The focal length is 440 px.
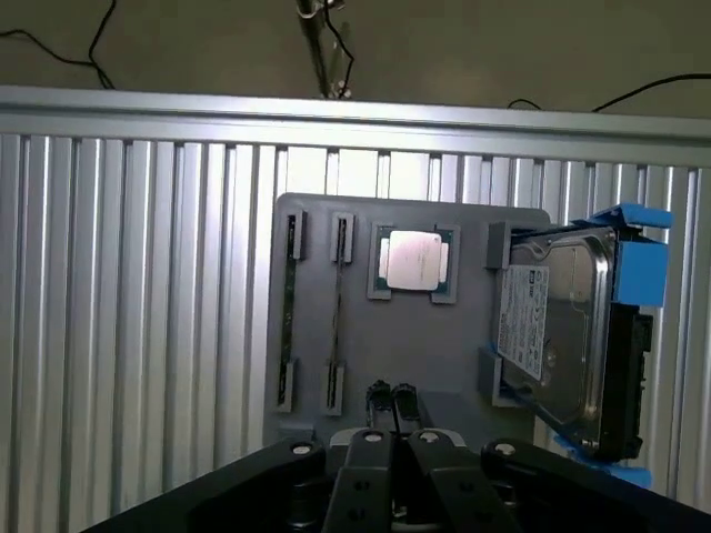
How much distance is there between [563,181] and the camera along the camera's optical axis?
1.106 feet

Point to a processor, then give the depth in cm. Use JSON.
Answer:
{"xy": [413, 263], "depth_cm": 31.3}

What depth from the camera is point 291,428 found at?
1.074ft

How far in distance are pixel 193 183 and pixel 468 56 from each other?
1.07 metres

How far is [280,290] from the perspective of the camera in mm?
332

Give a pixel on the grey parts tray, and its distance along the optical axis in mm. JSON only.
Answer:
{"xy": [444, 355], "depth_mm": 327}

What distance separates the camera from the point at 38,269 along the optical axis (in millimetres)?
341

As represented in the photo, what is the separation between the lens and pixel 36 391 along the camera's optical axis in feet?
1.13

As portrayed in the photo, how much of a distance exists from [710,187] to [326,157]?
30.0 centimetres

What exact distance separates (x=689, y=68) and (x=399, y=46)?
0.79 meters

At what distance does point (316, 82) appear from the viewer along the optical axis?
118.0cm

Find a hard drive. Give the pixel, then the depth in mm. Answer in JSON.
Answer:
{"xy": [561, 334], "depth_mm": 210}

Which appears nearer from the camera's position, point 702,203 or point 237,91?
point 702,203

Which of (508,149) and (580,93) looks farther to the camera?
(580,93)

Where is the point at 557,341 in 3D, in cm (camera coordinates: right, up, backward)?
(9.9, -3.4, -21.3)

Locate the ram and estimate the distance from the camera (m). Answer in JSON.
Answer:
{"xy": [290, 317], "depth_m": 0.327}

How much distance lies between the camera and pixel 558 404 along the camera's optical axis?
0.21 meters

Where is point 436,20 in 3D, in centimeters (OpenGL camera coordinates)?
(22.0, 67.9, -117.2)

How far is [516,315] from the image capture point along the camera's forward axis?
10.70 inches

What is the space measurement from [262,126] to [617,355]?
28.3 centimetres

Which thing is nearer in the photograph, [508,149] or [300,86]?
[508,149]
